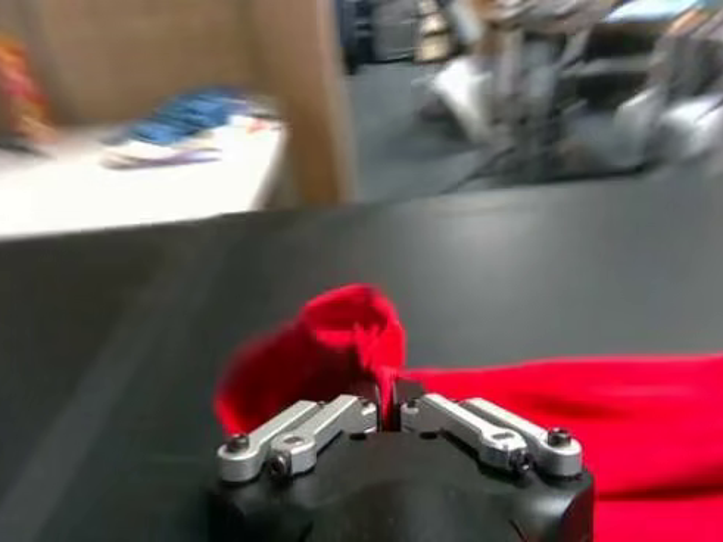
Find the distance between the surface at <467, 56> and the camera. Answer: 369.4 cm.
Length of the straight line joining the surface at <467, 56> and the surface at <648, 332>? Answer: About 377.8 cm.
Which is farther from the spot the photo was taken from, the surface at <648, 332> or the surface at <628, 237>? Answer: The surface at <628, 237> is deeper.
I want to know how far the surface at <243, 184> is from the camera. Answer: Roughly 74.8 cm from the viewpoint.
